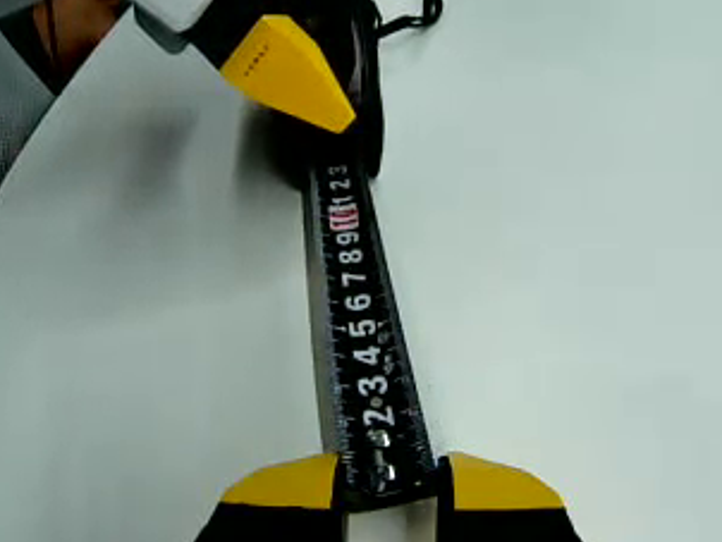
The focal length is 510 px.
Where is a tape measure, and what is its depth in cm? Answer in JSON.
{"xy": [369, 397], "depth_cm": 12.3}
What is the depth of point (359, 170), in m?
0.20
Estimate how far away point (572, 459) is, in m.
0.12
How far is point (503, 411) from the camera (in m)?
0.14
